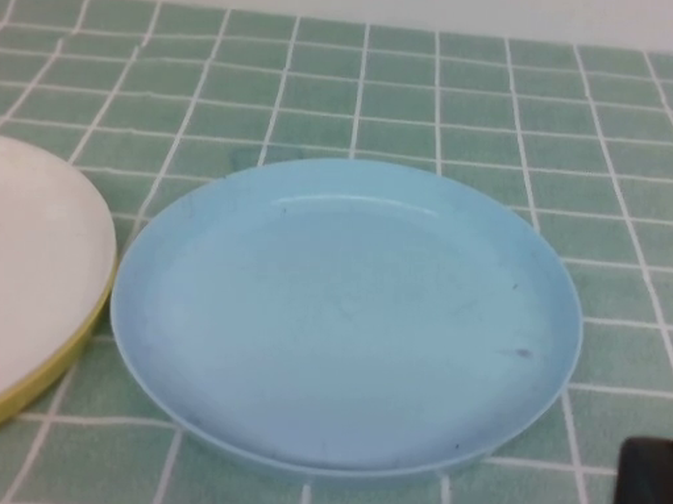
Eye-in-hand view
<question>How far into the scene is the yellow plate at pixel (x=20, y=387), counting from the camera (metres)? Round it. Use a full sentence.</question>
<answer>Seen from the camera, the yellow plate at pixel (x=20, y=387) lies at a depth of 0.28 metres.</answer>
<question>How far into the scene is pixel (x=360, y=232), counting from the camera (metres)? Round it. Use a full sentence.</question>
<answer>Seen from the camera, pixel (x=360, y=232) lies at a depth of 0.38 metres.</answer>
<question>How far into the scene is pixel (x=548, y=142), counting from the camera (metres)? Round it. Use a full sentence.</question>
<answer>Seen from the camera, pixel (x=548, y=142) lies at a depth of 0.48 metres.</answer>
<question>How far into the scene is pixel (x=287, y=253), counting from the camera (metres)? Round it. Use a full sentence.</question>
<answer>Seen from the camera, pixel (x=287, y=253) lies at a depth of 0.37 metres.</answer>
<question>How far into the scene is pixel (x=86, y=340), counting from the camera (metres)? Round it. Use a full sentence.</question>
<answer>Seen from the camera, pixel (x=86, y=340) lies at a depth of 0.31 metres.</answer>
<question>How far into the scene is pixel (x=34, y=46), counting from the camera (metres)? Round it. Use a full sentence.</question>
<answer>Seen from the camera, pixel (x=34, y=46) lies at a depth of 0.52 metres.</answer>
